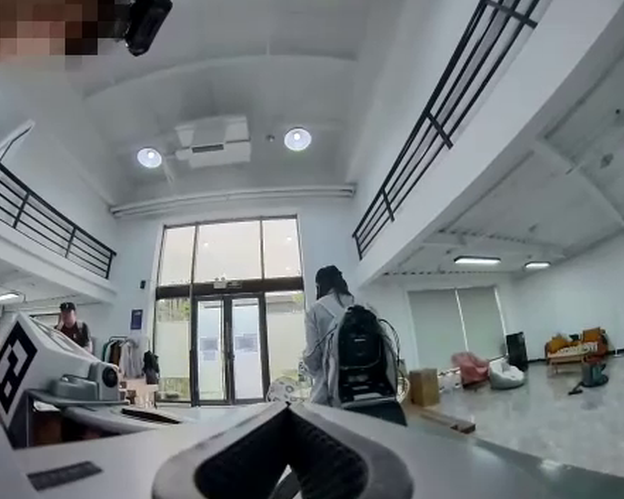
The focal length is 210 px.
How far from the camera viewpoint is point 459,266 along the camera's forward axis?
178.86 inches

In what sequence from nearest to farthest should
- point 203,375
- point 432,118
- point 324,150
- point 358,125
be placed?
point 432,118, point 203,375, point 358,125, point 324,150

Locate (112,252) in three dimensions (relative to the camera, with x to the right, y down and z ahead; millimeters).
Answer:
(-4647, -167, 3875)

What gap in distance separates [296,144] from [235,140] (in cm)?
122.0

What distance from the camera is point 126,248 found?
412.0cm

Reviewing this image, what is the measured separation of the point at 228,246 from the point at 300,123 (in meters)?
3.162

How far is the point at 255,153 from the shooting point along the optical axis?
4886 millimetres

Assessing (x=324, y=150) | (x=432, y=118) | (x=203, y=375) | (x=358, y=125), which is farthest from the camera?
(x=324, y=150)

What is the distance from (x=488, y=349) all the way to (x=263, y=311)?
593.1 cm

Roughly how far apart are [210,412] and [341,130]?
636.8cm

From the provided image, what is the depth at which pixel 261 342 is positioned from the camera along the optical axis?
12.890 ft

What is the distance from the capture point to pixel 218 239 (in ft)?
15.733

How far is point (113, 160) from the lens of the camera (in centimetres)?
390.6

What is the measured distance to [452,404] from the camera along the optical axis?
2.853m

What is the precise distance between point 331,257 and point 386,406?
13.183 ft

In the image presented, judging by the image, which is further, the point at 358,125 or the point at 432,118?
the point at 358,125

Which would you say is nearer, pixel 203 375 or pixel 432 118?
pixel 432 118

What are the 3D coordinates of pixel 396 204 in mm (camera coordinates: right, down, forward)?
(1365, -756, 3434)

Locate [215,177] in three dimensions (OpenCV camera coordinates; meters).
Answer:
(-2.304, -1.844, 4.974)

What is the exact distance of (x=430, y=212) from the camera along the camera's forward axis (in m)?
2.367

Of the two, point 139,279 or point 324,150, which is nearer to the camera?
point 139,279

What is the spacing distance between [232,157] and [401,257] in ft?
12.697

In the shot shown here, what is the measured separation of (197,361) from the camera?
3.562 metres
